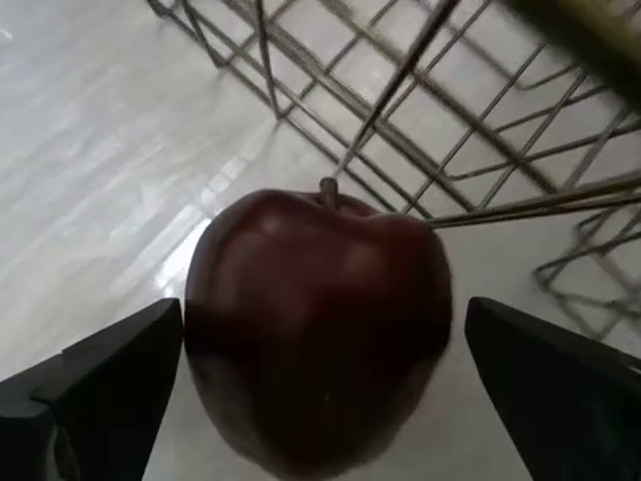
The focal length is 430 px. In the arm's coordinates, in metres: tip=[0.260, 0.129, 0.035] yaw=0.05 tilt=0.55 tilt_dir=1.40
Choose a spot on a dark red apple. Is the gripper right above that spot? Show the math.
Dark red apple: at (317, 328)
Going straight down, the gripper lands at: (324, 320)
Gap right in the image ≈ -0.006 m
Gap up in the image ≈ -0.002 m
Image right, in the arm's axes = (cos(yaw), sin(yaw)) = (cos(0.05), sin(0.05)) = (0.999, 0.050)
Image up, in the arm's axes = (-sin(yaw), cos(yaw)) = (-0.050, 0.999)
Move = gap right × image right + gap up × image up = -0.006 × (0.999, 0.050) + (-0.002) × (-0.050, 0.999) = (-0.006, -0.002) m
Goal = tip + move = (0.260, 0.129) + (-0.006, -0.002) = (0.254, 0.127) m
Length of the move = √((-0.006)² + (-0.002)²) = 0.006 m
Lined up (within 0.02 m)? 0.006 < 0.02, so yes
